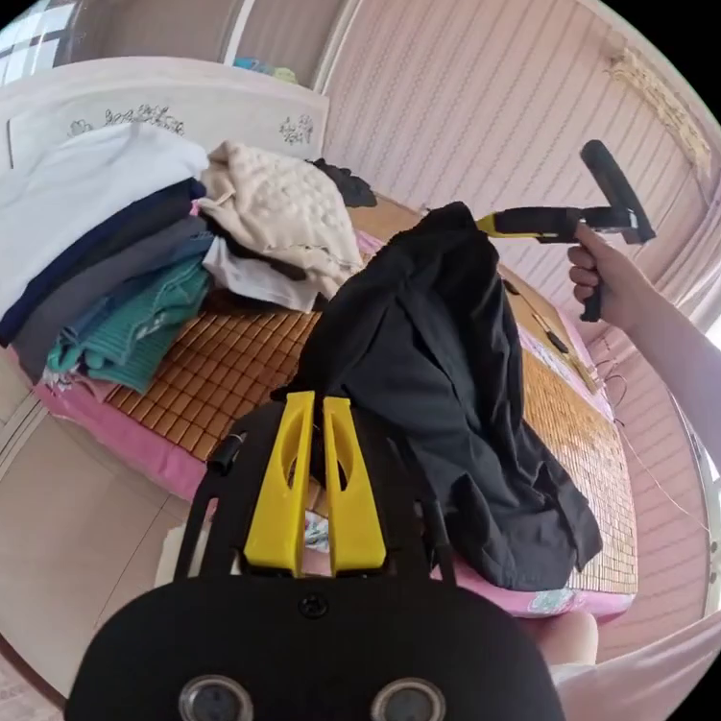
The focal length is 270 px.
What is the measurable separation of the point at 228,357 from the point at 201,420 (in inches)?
5.80

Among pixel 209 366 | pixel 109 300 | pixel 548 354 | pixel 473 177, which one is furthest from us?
pixel 473 177

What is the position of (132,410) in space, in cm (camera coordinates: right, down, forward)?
(-38.6, 7.5, 35.1)

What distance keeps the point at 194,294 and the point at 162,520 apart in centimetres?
79.9

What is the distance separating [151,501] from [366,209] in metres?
1.802

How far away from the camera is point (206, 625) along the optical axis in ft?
0.101

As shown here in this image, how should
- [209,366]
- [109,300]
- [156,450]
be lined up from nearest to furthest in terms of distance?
[109,300] → [156,450] → [209,366]

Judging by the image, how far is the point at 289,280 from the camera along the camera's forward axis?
528mm

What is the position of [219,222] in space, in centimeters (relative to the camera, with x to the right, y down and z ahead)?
(-22.9, -24.3, 39.1)

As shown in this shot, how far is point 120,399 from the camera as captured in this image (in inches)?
13.72

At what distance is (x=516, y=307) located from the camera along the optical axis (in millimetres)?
1466

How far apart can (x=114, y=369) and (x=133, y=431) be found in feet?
0.392

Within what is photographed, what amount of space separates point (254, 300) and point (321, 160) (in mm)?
1657

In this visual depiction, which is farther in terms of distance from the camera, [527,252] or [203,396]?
[527,252]

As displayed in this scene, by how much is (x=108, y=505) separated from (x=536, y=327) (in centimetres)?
217.4

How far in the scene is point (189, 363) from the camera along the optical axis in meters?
0.453

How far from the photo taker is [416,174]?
1802 millimetres

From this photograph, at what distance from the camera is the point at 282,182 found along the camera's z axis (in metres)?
0.464

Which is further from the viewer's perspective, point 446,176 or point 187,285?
point 446,176

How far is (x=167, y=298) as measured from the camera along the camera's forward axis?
34.6cm

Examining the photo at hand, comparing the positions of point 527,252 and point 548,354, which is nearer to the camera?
point 548,354

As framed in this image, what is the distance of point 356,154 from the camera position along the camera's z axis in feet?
5.843

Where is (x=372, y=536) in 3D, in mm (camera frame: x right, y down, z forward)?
(4, 45, 61)
